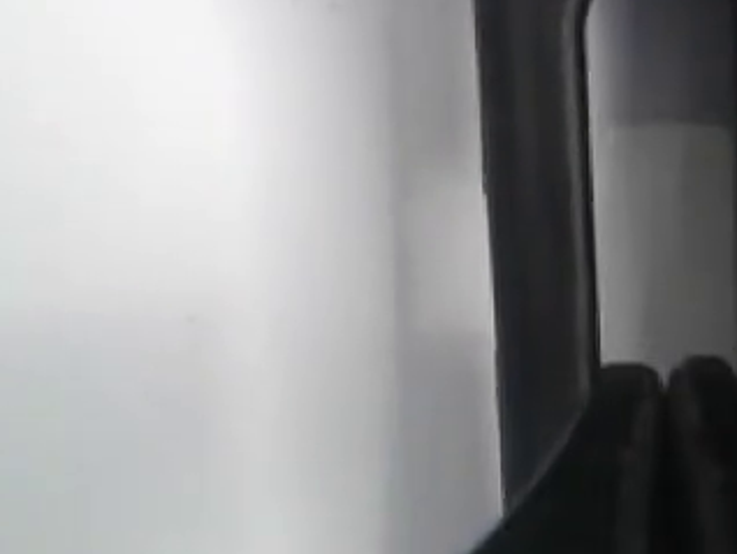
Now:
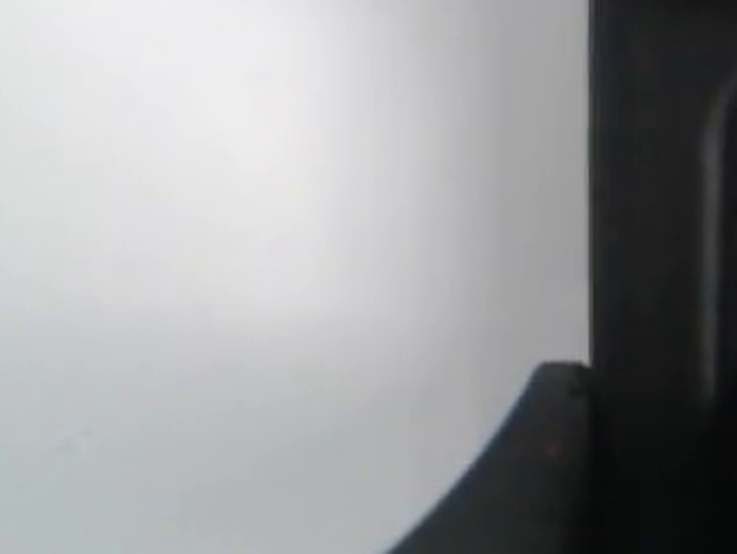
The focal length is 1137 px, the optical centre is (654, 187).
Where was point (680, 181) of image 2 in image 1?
moved
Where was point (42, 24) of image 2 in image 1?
out of view
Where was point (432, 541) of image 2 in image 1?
on the gripper
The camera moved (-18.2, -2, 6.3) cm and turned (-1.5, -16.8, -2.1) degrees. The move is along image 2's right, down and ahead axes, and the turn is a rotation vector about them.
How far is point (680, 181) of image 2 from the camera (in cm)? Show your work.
In image 1: it moved, so can't triangulate
Depth: about 10.7 cm
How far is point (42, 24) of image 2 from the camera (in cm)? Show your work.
In image 1: out of view, so can't triangulate
Depth: about 14.6 cm
